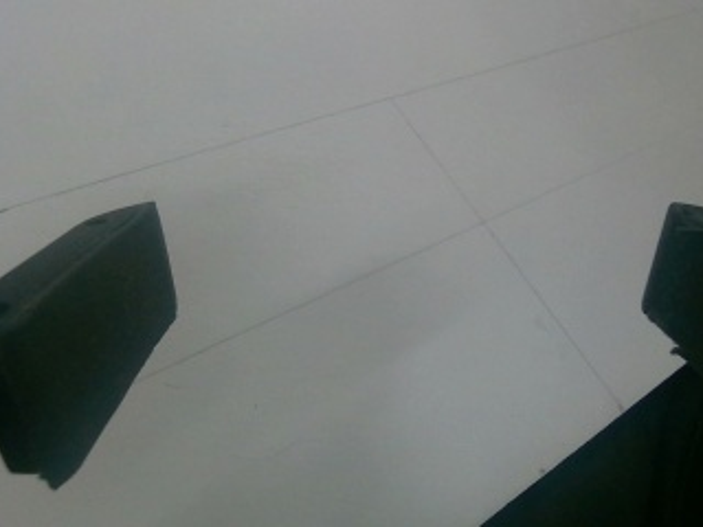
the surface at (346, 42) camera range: 0.290 meters
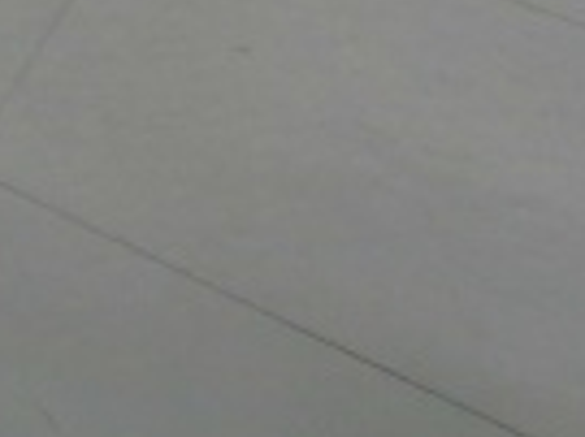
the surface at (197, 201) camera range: 0.200 meters
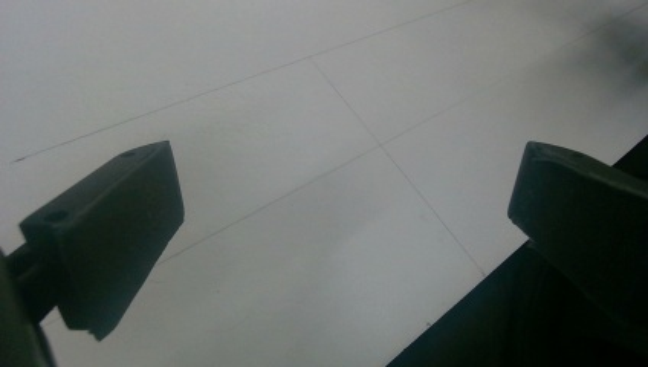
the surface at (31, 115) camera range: 0.198 meters
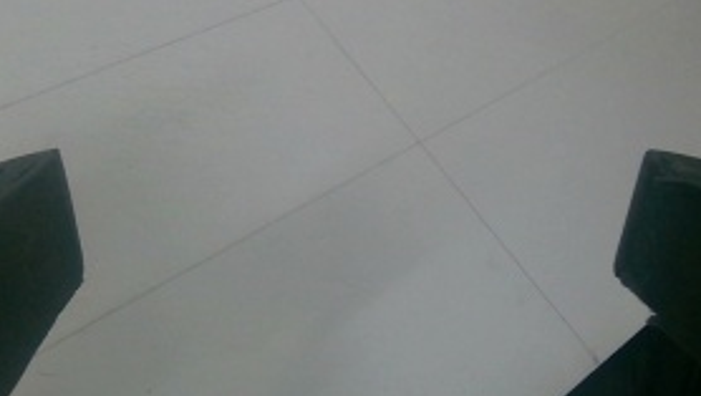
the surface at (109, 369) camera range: 0.166 meters
